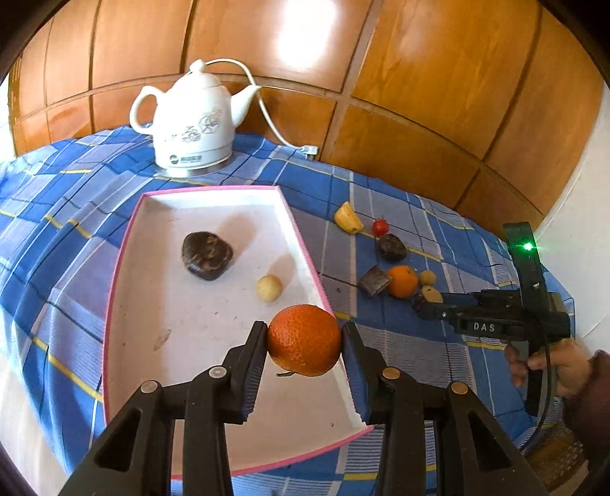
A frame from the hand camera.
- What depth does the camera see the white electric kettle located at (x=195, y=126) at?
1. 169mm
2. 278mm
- 2.
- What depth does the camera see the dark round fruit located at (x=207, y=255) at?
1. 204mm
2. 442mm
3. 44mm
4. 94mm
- 1.
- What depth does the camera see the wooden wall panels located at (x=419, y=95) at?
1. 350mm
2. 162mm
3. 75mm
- 1.
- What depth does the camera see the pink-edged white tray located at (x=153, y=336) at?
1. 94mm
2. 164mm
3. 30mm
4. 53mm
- 2.
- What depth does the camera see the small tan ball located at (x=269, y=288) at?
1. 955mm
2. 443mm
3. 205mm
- 3.
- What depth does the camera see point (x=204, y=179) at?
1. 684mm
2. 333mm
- 2.
